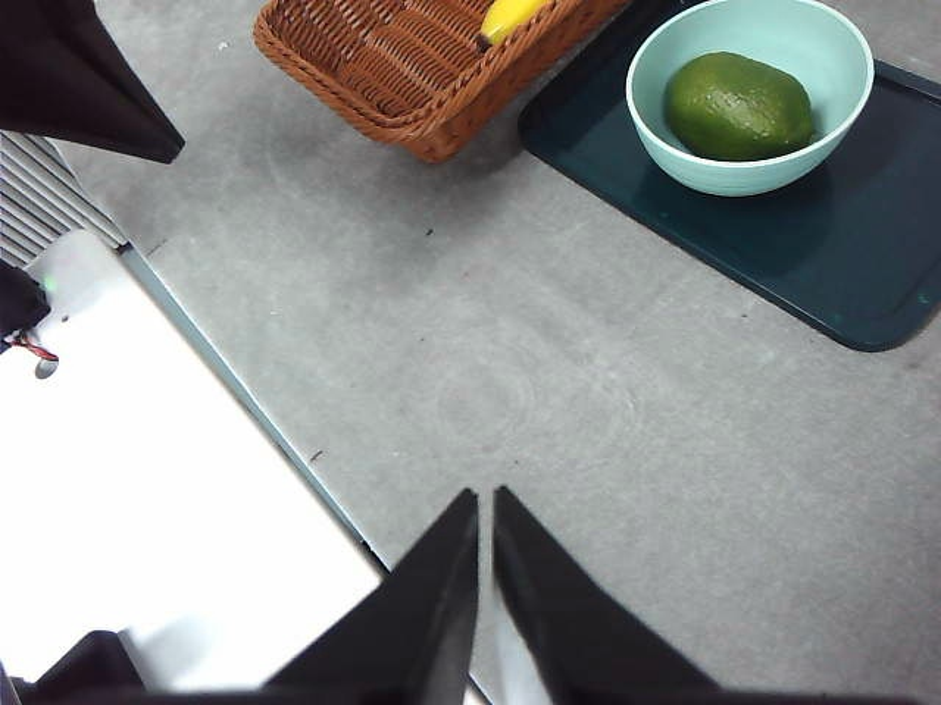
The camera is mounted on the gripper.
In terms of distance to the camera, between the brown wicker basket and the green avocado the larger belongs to the brown wicker basket.
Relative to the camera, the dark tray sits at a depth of 350 mm.
